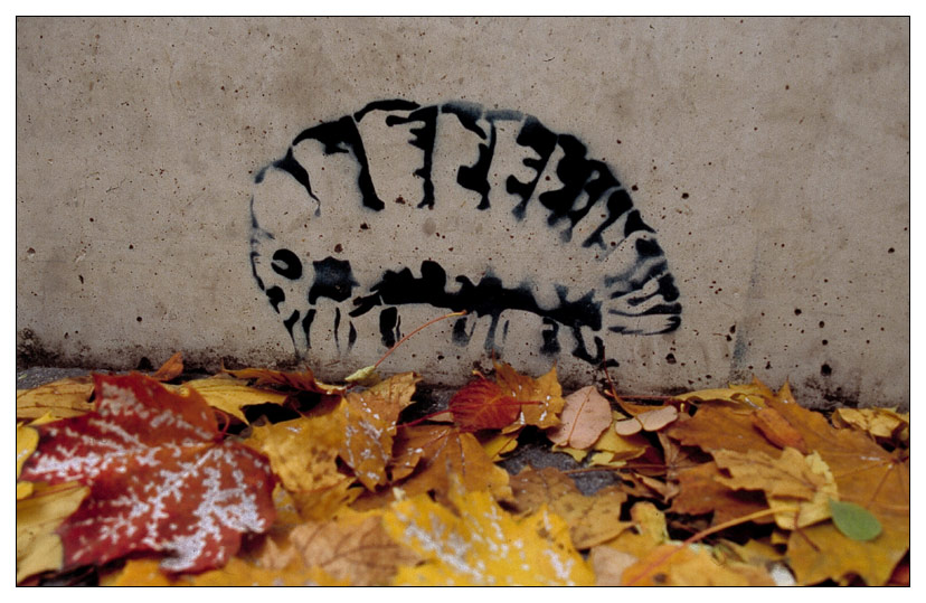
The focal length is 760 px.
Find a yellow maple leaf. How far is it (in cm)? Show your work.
Location: (484, 545)
Edges: (386, 527), (587, 565)
Size in the image = √((587 − 386)² + (565 − 527)²) = 205 px
Real size ≈ 9.7 cm
Depth = focal length × real size ÷ size in the image = 760 × 9.7 ÷ 205 = 36.0 cm
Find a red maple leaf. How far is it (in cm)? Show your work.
Location: (152, 478)
Edges: (40, 440), (273, 518)
Size in the image = √((273 − 40)² + (518 − 440)²) = 246 px
Real size ≈ 12.2 cm
Depth = focal length × real size ÷ size in the image = 760 × 12.2 ÷ 246 = 37.7 cm
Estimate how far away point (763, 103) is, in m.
0.47
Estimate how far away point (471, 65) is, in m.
0.48
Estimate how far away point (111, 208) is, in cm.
53.1
